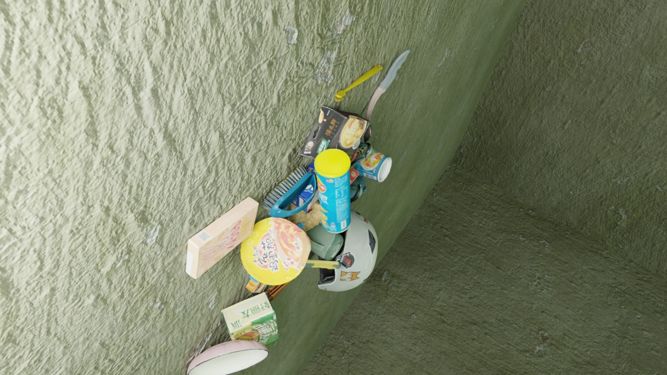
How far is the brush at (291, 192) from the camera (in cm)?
98.4
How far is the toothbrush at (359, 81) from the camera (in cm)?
104.6
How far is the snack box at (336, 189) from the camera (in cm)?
115.1
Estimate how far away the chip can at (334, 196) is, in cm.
101.2
